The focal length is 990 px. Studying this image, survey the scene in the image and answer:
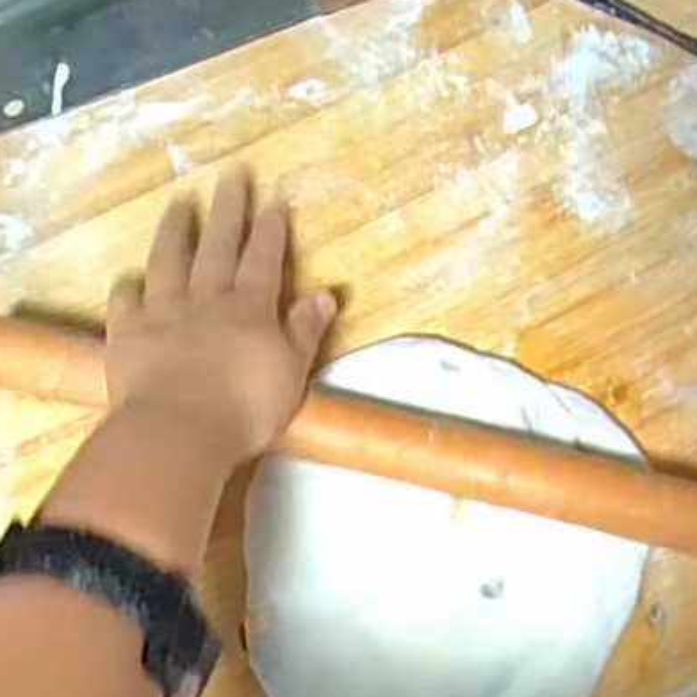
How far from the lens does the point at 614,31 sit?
1.683ft

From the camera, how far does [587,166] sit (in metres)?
0.502

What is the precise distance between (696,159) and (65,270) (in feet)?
1.050

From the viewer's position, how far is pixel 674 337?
47.6cm

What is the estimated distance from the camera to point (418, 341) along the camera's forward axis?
1.576 ft

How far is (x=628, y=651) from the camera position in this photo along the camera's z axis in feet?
1.459

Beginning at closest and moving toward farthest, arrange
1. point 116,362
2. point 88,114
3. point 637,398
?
point 116,362, point 637,398, point 88,114

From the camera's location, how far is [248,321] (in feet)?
1.430

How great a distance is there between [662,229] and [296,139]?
0.621 ft

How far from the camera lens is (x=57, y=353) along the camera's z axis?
17.85 inches

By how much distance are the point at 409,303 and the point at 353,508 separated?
106 millimetres

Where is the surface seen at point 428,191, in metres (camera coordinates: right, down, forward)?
(0.041, -0.078, 0.504)

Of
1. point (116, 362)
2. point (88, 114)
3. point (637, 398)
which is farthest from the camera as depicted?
point (88, 114)

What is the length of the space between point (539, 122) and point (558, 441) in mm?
166

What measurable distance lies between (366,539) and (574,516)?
9.8 centimetres

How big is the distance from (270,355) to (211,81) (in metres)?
0.175

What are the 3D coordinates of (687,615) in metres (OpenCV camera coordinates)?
(0.159, 0.126, 0.447)

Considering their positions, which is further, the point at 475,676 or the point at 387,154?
the point at 387,154

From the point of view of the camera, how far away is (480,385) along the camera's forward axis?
46.7cm

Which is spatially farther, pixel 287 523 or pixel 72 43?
pixel 72 43

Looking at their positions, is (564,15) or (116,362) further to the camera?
(564,15)

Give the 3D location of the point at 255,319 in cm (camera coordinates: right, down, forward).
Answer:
(-4.0, -1.2, 44.0)

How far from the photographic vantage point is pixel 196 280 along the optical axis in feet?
1.503
